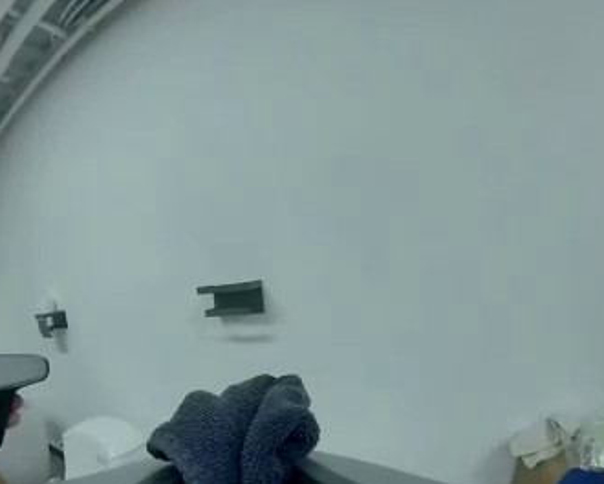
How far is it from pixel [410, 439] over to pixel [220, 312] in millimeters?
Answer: 662 mm
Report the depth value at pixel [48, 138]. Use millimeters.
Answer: 1154 mm
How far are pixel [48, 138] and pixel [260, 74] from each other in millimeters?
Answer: 1290 mm
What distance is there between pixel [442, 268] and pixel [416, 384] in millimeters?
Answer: 304 mm
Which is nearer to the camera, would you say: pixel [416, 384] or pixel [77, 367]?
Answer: pixel [416, 384]
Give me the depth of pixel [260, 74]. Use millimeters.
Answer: 827 mm
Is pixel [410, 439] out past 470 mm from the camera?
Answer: yep
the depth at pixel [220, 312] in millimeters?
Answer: 739 mm
